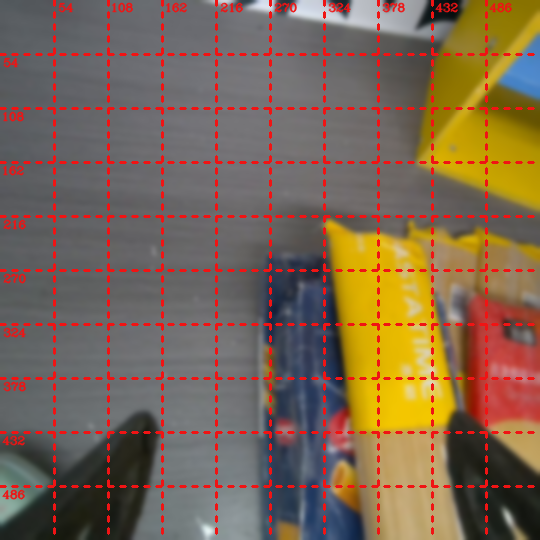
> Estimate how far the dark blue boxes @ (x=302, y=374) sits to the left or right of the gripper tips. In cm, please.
right 0.6
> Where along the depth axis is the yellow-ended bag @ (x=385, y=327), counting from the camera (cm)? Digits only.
22.4
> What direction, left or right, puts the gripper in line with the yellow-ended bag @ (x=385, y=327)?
right
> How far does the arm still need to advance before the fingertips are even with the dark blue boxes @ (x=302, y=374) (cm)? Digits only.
9.6
